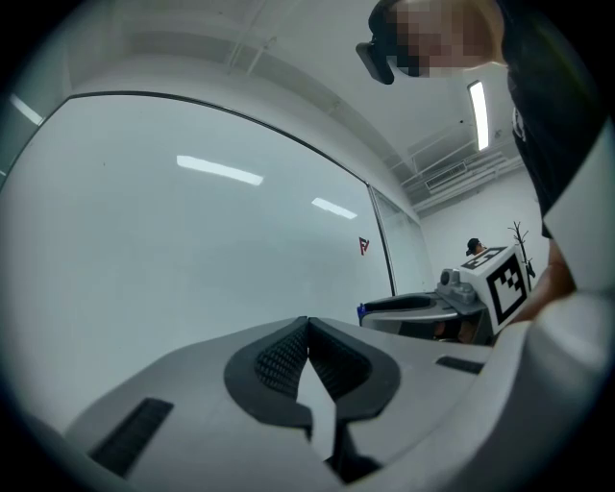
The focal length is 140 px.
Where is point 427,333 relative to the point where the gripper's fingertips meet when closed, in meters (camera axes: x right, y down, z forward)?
(0.108, 0.032, -0.005)

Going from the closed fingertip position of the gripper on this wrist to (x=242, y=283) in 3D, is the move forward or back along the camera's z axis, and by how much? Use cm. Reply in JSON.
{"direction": "forward", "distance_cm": 9.8}

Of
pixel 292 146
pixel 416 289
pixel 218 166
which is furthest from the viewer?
pixel 416 289

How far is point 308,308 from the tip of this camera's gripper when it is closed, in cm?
16.4

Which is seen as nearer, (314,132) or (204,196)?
(204,196)

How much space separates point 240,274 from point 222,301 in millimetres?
48

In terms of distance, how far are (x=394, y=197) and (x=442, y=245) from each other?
183.2 cm

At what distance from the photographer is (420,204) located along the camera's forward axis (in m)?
2.80

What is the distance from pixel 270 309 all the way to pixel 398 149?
3.16 metres

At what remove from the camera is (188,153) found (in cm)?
20.0

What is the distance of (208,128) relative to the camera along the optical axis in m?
0.23

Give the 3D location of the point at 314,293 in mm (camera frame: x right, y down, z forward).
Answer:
(13, 94, 278)

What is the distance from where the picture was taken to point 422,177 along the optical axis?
2.56 m

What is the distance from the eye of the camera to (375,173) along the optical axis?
1.90 metres

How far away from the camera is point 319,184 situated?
39.4 cm

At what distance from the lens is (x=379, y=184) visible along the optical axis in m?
1.83

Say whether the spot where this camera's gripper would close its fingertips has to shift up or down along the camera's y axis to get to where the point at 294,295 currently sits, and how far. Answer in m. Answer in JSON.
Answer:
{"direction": "down", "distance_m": 0.035}

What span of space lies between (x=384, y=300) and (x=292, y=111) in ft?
5.95

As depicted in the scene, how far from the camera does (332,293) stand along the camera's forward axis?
303 millimetres

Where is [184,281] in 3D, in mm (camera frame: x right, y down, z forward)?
(-168, 48, 161)

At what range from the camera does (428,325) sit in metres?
0.10

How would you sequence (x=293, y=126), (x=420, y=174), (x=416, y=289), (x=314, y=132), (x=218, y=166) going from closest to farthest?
1. (x=218, y=166)
2. (x=293, y=126)
3. (x=314, y=132)
4. (x=416, y=289)
5. (x=420, y=174)

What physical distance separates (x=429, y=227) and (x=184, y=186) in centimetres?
415.0

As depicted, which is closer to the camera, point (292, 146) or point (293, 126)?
point (292, 146)

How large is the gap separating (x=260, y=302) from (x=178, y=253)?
143 millimetres

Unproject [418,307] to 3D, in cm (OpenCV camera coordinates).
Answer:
(14.9, 8.2, 15.9)

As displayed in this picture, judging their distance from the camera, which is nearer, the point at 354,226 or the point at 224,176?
the point at 224,176
